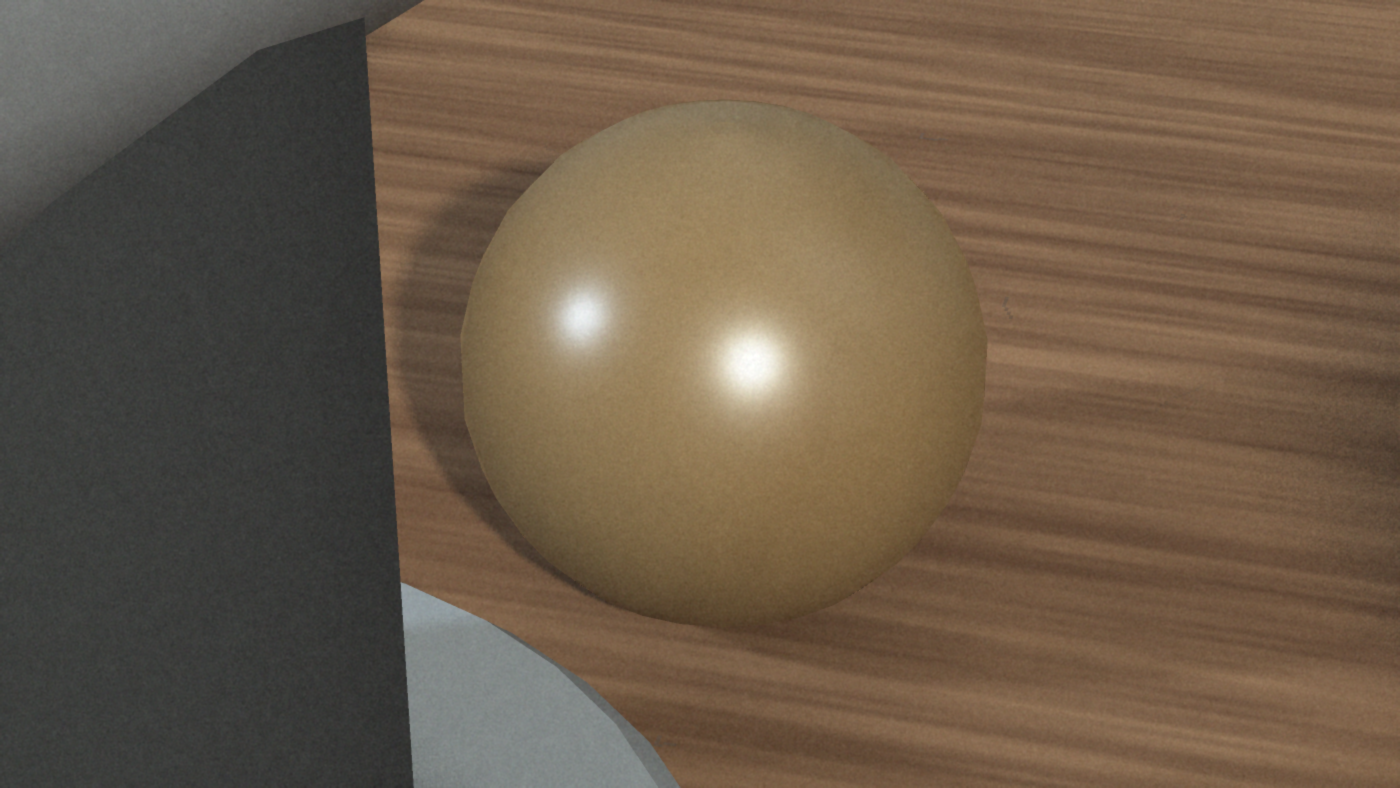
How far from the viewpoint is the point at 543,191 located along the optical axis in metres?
0.370

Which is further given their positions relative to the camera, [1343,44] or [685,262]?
[1343,44]

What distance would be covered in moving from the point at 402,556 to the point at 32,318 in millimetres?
195

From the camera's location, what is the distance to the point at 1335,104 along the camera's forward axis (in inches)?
20.51

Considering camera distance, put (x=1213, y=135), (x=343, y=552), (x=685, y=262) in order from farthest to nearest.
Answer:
(x=1213, y=135) → (x=685, y=262) → (x=343, y=552)

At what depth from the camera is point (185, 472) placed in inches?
9.00

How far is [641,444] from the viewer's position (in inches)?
13.92

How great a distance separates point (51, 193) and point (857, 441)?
0.534 ft

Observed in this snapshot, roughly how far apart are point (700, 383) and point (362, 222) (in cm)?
11.2

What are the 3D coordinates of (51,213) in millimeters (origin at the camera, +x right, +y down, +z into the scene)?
(-45, -13, 210)

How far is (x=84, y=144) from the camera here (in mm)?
203

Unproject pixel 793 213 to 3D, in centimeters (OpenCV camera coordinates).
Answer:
(1.1, -2.1, 35.6)

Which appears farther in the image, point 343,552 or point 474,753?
point 474,753

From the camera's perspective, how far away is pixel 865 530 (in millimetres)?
364

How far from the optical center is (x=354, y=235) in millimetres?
242

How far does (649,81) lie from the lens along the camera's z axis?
1.734 feet

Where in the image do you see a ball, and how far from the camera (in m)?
(723, 363), 0.350 m

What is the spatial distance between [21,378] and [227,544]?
0.086 feet
